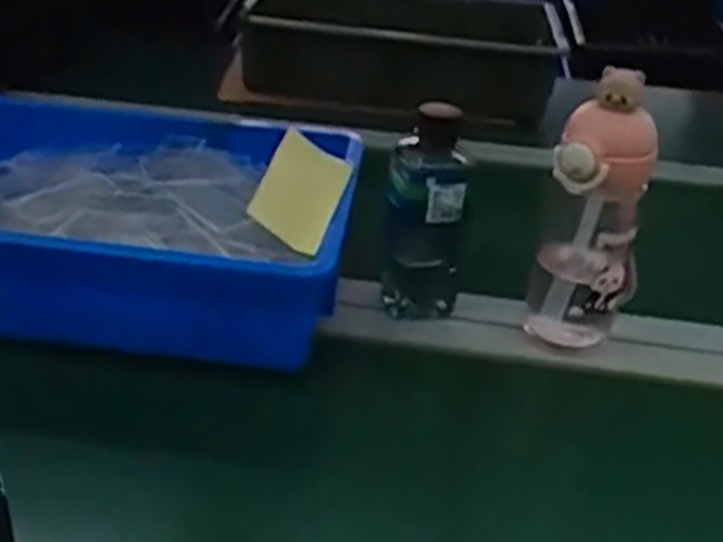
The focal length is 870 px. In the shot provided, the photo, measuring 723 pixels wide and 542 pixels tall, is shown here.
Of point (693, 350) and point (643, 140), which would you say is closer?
point (643, 140)

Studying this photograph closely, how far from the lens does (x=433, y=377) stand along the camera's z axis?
786 millimetres

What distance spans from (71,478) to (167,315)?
15.5 cm

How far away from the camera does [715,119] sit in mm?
1411

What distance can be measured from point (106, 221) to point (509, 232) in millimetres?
366

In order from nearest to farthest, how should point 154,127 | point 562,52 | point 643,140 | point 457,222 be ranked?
point 643,140 → point 457,222 → point 154,127 → point 562,52

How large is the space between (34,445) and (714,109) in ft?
3.851

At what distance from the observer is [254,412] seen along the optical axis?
702 millimetres

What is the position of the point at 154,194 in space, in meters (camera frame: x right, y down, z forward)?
(-0.195, -0.072, 0.811)

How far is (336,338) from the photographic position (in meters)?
0.682

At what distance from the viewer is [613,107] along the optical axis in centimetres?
61.7

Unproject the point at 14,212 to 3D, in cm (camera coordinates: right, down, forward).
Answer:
(-35.1, -5.9, 86.9)

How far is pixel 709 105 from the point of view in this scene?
140.1cm

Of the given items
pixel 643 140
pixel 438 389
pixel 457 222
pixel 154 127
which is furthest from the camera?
pixel 154 127

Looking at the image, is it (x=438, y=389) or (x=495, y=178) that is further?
(x=438, y=389)

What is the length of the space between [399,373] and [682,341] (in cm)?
23.4

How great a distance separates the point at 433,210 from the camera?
2.208 ft

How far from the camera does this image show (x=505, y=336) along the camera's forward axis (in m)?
0.720

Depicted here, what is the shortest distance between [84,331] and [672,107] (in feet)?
3.285

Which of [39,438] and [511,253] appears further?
[511,253]

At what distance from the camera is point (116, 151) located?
36.16 inches

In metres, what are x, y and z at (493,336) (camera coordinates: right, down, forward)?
(0.108, 0.054, 0.719)

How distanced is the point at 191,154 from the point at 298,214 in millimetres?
139
